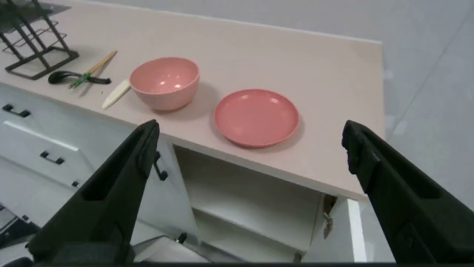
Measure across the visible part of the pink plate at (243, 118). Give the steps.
Real span ~ 16.9 cm
Opposite edges: (214, 118), (298, 118)
Span in pixels = 298 - 214 = 84 px
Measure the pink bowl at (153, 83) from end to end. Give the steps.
Real span ~ 14.7 cm
Opposite edges: (130, 83), (198, 83)
Span in pixels = 198 - 130 = 68 px
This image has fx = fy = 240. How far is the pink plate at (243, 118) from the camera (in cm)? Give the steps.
Depth = focal length * real span / span in pixels = 240 * 16.9 / 84 = 48.3 cm
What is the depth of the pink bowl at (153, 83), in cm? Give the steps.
Depth = focal length * real span / span in pixels = 240 * 14.7 / 68 = 51.9 cm
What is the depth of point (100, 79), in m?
0.623
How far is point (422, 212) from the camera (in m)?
0.071
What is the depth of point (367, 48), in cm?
70.3
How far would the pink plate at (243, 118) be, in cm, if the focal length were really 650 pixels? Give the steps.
Depth = focal length * real span / span in pixels = 650 * 16.9 / 84 = 130.8 cm
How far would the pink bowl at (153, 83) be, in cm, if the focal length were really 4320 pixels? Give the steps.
Depth = focal length * real span / span in pixels = 4320 * 14.7 / 68 = 933.9 cm
